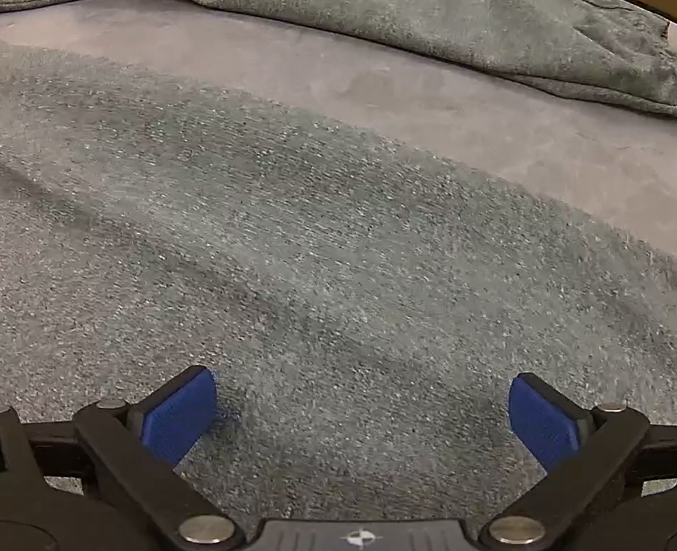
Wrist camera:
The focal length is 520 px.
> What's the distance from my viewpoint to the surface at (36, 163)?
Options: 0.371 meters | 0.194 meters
0.194 meters
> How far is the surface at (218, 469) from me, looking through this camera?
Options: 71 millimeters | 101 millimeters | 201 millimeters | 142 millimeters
142 millimeters
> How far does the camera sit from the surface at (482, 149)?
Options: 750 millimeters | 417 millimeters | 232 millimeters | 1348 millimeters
232 millimeters
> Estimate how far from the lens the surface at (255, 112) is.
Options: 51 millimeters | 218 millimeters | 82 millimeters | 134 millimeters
218 millimeters
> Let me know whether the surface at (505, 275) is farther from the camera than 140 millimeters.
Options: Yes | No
Yes
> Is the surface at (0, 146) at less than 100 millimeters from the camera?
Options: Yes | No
No
